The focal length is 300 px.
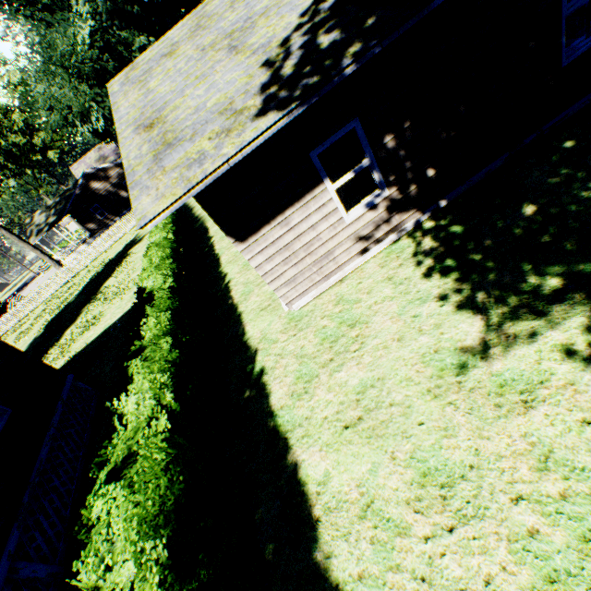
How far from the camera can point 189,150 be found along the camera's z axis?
4230 mm

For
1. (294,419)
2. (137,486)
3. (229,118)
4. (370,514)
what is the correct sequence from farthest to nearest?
(294,419) > (229,118) > (370,514) > (137,486)

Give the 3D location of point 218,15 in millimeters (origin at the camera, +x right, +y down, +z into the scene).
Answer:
(-1726, -6272, 6613)

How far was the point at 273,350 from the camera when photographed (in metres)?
6.41

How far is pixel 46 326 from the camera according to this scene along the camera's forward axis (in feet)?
68.8

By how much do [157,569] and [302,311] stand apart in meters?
4.81

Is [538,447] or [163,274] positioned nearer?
[538,447]

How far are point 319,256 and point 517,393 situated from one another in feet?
13.3

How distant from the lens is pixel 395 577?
3064mm

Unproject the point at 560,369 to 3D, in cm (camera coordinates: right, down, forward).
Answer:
(311, 88, 348)

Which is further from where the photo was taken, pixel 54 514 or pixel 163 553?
pixel 54 514

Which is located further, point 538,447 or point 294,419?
point 294,419

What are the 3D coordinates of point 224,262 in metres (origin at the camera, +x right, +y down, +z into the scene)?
(-2.68, -1.24, 11.20)

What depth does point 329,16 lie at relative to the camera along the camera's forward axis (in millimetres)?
4332

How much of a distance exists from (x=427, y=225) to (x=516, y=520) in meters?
5.18

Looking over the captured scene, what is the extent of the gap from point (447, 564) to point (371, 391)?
204 centimetres

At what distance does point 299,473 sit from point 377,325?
8.87ft

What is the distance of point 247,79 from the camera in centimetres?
449

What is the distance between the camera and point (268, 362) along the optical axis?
626 centimetres

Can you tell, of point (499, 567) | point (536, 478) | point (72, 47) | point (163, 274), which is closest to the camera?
point (499, 567)

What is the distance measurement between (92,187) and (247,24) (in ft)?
126

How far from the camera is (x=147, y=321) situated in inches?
271

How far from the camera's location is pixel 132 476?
12.6 feet
